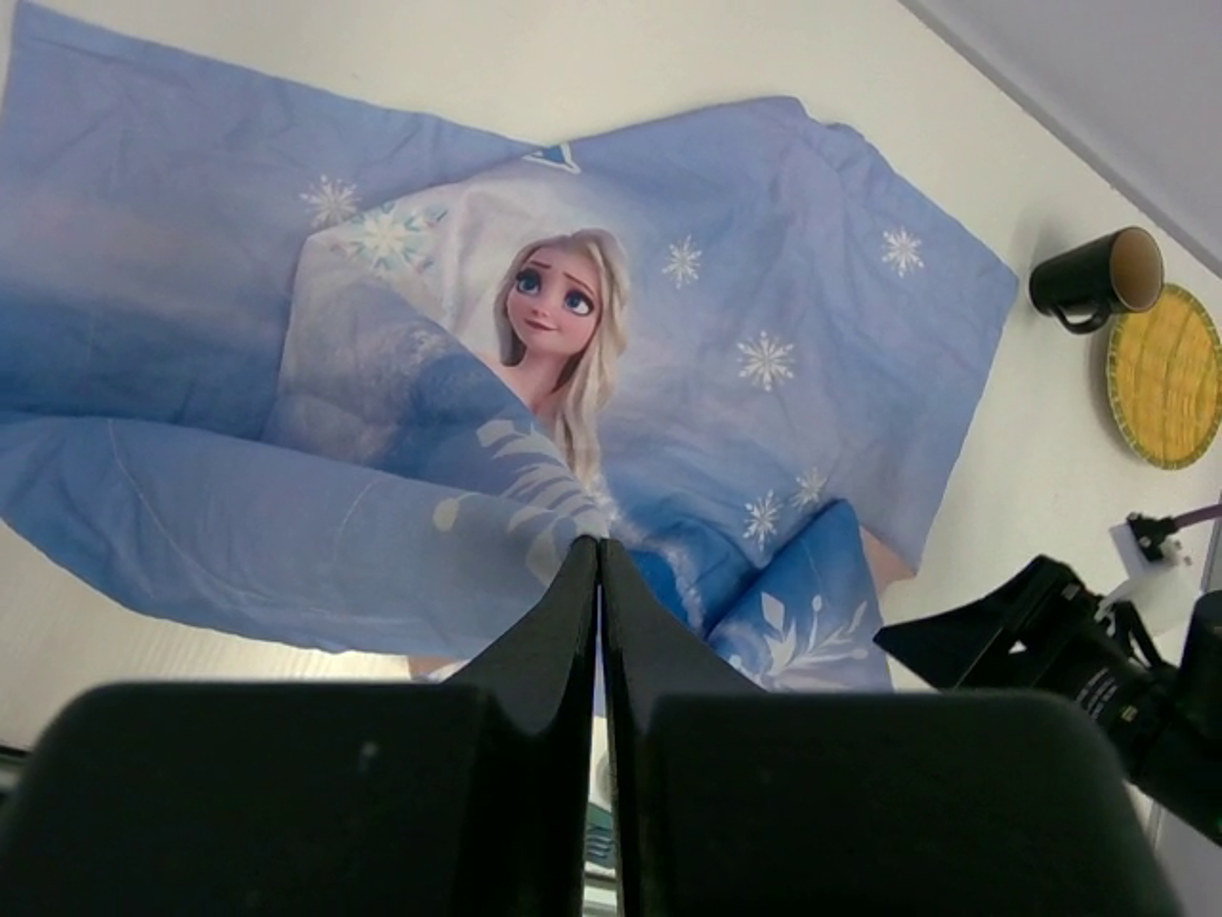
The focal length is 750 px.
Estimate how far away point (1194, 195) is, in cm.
72.9
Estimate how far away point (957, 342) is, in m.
0.618
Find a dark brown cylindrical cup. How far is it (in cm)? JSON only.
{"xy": [1110, 276], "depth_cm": 58.7}
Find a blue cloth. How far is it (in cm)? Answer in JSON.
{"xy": [804, 354], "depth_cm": 54.2}
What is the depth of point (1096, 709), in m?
0.385
